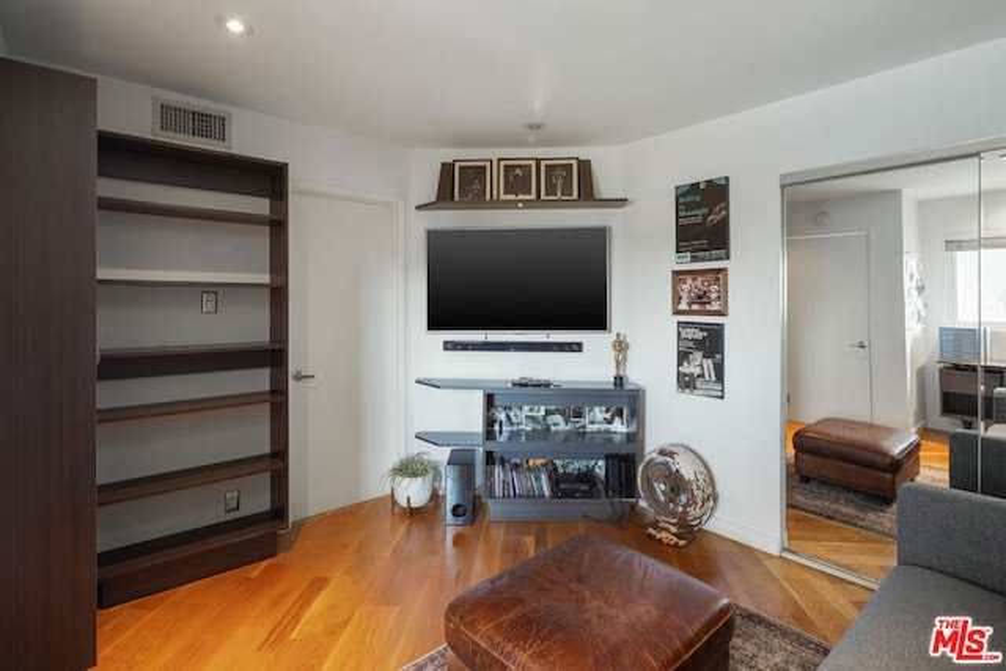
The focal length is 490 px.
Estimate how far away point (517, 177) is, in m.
3.293
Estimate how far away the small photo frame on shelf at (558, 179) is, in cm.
328.2
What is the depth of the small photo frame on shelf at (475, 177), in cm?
332.0
